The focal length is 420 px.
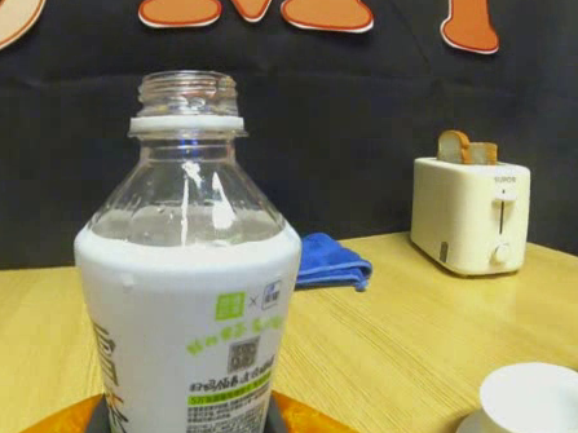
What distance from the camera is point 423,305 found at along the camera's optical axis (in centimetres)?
44.8

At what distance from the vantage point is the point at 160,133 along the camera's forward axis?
9.0cm

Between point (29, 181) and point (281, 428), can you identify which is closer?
point (281, 428)

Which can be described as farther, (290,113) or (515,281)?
(290,113)

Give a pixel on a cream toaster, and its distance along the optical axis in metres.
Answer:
[471,198], 0.499 metres

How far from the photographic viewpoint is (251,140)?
60.3 cm

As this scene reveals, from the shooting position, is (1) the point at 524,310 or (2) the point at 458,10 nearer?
(1) the point at 524,310

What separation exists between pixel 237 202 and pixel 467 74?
0.680 metres

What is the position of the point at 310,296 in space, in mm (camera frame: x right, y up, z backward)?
(28, -106, -481)

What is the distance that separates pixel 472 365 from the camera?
315 mm

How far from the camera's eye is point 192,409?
86mm

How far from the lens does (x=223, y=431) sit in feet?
0.302

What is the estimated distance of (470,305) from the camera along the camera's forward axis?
0.441 meters

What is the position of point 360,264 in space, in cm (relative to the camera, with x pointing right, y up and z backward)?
(9.4, -6.9, -53.0)

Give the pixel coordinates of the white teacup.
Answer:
[539,407]

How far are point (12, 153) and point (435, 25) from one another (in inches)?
27.89

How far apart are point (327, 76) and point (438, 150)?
0.718 ft

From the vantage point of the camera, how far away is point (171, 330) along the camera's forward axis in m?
0.079

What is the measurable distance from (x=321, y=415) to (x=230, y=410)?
0.046 metres

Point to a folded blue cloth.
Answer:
(330, 263)
